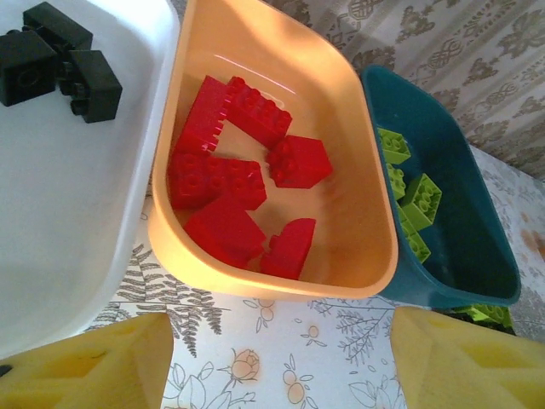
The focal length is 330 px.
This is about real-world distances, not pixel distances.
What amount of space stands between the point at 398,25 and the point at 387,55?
4.1cm

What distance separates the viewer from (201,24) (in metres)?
0.264

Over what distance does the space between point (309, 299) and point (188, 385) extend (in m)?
0.093

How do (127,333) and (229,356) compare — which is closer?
(127,333)

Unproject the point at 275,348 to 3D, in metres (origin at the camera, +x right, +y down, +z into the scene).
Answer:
(0.000, 0.094, 0.217)

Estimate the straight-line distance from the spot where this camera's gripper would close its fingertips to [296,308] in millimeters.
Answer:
151

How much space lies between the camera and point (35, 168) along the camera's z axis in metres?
0.187

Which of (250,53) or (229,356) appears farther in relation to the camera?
(250,53)

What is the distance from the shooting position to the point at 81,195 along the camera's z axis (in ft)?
0.633

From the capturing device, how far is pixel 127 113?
0.755 feet

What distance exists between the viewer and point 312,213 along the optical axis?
284mm

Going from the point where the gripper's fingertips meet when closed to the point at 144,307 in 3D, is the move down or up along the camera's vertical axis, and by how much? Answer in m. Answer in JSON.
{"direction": "down", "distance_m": 0.023}

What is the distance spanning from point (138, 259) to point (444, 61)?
1.487 ft

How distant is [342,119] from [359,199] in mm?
87

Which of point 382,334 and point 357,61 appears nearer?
point 382,334

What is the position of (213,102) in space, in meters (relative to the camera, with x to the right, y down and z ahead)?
(-0.045, -0.075, 0.241)

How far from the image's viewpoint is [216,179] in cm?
21.9

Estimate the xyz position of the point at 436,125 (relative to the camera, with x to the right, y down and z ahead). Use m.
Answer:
(0.196, -0.097, 0.401)

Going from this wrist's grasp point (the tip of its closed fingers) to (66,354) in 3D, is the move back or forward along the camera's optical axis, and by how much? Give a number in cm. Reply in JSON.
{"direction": "back", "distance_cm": 2.3}

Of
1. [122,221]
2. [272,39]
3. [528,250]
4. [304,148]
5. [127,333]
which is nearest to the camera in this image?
[127,333]

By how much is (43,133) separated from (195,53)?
0.143m

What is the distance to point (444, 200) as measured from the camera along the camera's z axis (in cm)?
37.8

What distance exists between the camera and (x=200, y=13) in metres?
0.251

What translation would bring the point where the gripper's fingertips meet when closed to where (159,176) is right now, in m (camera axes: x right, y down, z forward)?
(-0.055, -0.047, 0.059)

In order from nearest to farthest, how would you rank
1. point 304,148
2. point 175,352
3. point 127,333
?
point 127,333
point 175,352
point 304,148

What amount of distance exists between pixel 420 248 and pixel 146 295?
260 millimetres

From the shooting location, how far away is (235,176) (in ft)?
0.758
